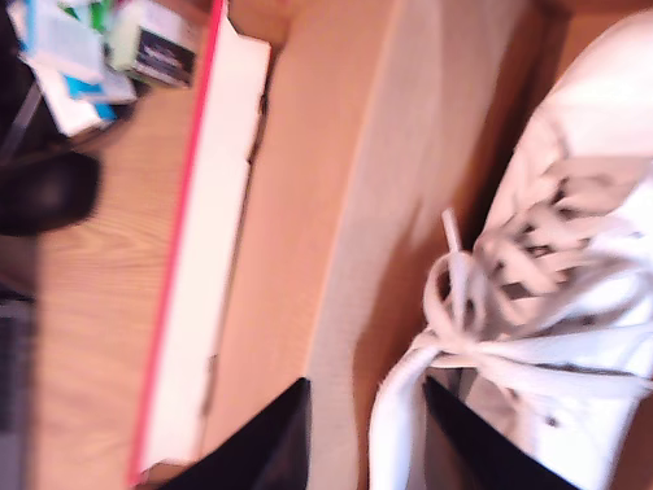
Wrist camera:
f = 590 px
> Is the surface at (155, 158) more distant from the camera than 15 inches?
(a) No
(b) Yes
b
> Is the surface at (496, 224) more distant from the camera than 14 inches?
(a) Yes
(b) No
b
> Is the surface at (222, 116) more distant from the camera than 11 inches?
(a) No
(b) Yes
b
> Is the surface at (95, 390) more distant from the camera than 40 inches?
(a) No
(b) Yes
a
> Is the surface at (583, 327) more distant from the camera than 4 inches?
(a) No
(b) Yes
b
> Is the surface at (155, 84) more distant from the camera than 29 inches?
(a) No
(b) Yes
a
